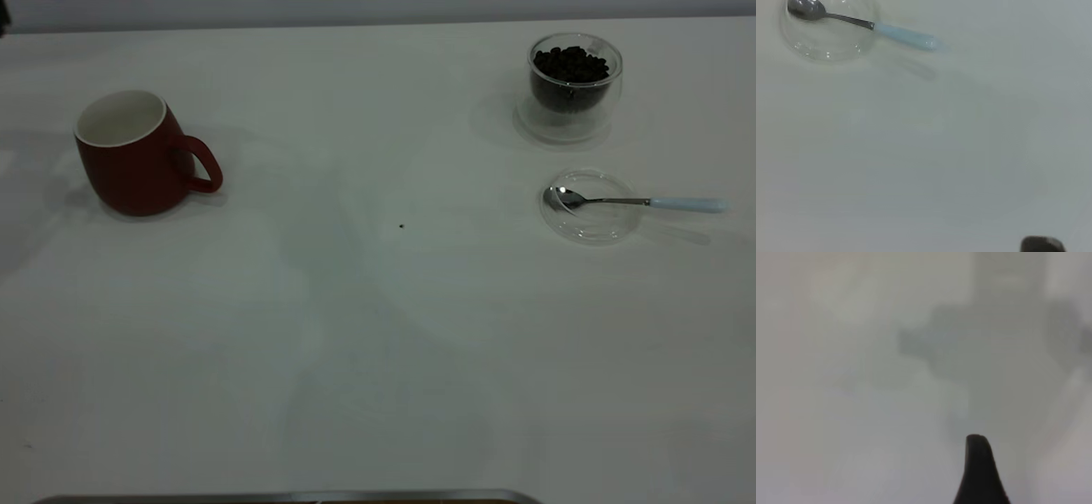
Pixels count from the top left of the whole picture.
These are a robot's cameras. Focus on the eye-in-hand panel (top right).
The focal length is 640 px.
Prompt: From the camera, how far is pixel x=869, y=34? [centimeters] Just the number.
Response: 55.2

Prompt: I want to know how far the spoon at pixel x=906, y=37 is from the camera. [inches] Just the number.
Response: 21.8

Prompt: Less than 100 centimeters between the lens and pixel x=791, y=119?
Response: yes

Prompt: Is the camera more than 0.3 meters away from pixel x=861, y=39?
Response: yes

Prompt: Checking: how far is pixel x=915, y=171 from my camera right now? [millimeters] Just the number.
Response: 497

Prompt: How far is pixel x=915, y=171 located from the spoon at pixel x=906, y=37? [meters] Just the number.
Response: 0.127

